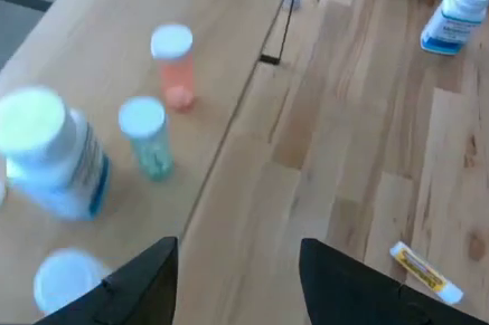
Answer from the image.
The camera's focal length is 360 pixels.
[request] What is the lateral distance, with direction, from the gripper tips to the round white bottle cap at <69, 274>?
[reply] 7.7 centimeters to the left.
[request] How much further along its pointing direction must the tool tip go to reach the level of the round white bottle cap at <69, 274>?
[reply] 4.9 centimeters.
